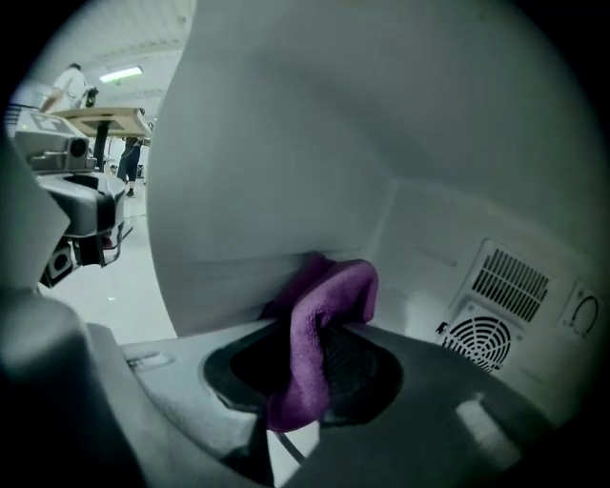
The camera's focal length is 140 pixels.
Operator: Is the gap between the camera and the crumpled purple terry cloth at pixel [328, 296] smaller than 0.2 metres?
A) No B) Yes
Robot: B
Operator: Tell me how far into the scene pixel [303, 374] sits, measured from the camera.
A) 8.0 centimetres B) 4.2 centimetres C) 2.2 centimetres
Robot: A
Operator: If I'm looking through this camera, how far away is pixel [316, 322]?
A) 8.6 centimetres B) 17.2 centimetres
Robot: A
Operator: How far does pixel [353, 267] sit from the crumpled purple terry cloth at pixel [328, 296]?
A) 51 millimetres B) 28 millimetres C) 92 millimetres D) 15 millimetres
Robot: B
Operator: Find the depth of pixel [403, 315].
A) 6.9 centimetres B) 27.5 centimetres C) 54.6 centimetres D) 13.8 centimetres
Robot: D
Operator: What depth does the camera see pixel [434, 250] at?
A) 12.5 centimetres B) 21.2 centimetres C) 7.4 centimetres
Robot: A
